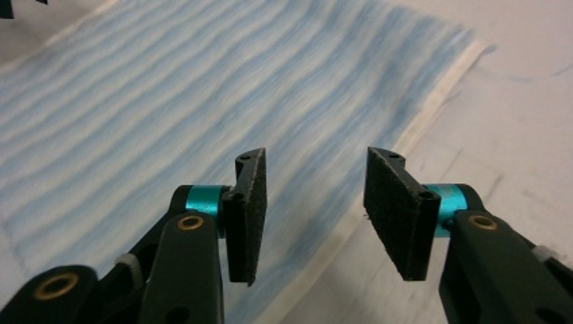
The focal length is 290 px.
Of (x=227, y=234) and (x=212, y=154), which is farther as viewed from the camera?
(x=212, y=154)

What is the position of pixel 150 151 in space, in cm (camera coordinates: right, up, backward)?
(-7.6, 0.5, -16.3)

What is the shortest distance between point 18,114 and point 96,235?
0.395 feet

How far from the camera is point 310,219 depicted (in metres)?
0.133

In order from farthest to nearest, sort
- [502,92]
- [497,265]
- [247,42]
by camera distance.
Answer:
1. [247,42]
2. [502,92]
3. [497,265]

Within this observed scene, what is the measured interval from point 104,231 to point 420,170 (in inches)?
6.10

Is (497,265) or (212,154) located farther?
(212,154)

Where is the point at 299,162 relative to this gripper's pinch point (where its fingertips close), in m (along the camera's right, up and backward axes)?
(-0.002, 0.006, -0.036)

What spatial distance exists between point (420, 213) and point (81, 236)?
15.1cm

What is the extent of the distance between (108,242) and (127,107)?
0.087 metres

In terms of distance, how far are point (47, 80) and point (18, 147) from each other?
0.195 feet

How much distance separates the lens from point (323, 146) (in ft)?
0.497

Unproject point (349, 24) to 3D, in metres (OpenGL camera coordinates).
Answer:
(0.044, 0.095, -0.202)

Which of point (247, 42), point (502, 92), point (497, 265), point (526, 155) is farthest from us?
point (247, 42)

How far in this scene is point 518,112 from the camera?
150 mm

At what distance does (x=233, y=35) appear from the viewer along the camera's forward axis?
0.209 metres

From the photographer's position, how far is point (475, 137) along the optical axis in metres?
0.146

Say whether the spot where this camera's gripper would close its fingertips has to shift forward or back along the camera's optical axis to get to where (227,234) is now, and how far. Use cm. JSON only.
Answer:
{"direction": "back", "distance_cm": 4.2}

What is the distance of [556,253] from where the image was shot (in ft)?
0.375

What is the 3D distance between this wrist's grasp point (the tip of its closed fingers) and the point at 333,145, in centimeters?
4.5

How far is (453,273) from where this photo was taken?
66 millimetres

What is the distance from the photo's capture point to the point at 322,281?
0.119m

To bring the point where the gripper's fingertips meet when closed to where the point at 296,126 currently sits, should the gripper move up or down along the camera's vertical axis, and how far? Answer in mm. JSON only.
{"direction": "up", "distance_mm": 26}

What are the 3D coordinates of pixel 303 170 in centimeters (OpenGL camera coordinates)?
(0.9, -0.5, -14.6)

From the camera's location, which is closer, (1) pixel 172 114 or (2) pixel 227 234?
(2) pixel 227 234

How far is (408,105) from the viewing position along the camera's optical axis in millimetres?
160
